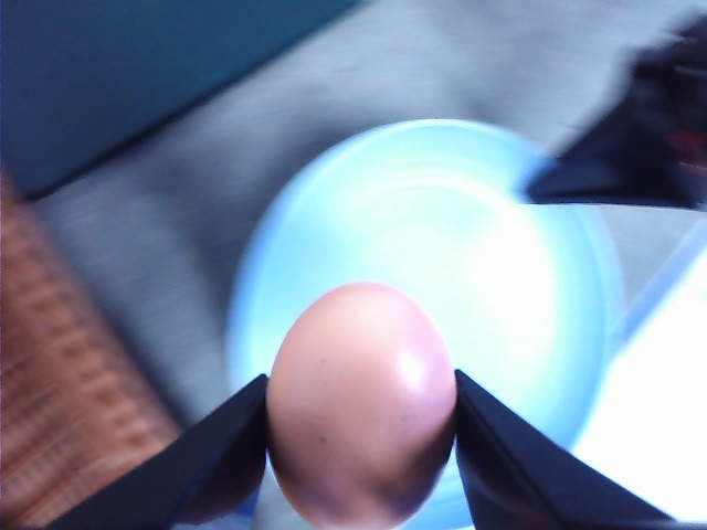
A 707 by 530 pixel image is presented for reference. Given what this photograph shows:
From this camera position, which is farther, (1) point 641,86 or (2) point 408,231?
(2) point 408,231

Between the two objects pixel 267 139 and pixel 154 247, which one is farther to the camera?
pixel 267 139

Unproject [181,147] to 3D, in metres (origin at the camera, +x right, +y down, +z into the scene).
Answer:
(-0.107, -0.067, 0.290)

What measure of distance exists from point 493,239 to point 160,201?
0.20m

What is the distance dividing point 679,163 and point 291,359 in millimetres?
198

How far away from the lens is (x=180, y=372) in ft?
0.88

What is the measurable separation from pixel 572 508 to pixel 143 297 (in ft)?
0.82

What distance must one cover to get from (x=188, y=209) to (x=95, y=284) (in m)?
0.06

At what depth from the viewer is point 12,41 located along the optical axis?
269 mm

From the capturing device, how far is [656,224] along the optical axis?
371 mm

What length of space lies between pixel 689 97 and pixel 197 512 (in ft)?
0.75

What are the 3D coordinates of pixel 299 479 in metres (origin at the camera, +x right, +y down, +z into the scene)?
(-0.013, 0.042, 0.097)

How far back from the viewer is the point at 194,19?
303mm

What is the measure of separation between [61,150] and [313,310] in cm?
22.9

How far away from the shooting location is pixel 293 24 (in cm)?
31.6

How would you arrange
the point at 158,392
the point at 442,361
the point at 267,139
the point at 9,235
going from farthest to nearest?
1. the point at 267,139
2. the point at 158,392
3. the point at 9,235
4. the point at 442,361

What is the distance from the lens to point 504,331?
31.4 cm

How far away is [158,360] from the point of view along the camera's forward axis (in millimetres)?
266

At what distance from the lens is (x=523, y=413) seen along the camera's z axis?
0.31m

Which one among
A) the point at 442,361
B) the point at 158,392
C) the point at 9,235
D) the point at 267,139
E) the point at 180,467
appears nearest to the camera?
the point at 180,467

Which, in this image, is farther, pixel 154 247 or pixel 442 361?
pixel 154 247

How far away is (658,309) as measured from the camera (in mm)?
357

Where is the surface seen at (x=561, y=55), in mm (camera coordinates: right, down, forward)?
(144, -155, 376)
